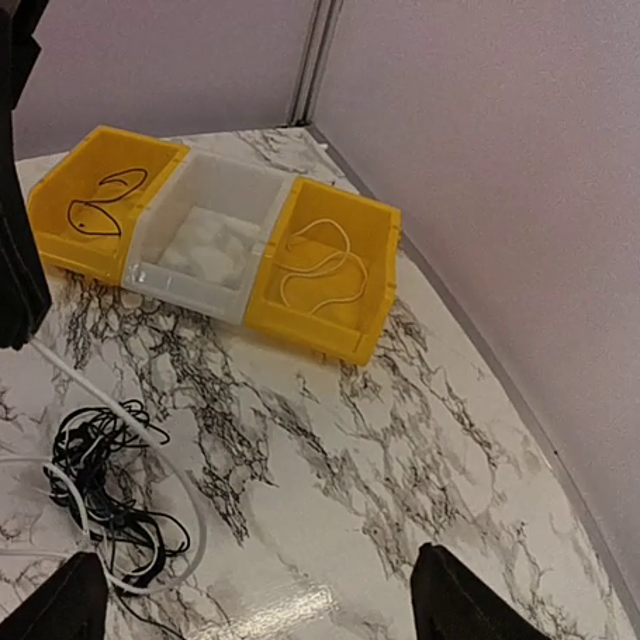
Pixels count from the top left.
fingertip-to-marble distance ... 12.4 inches
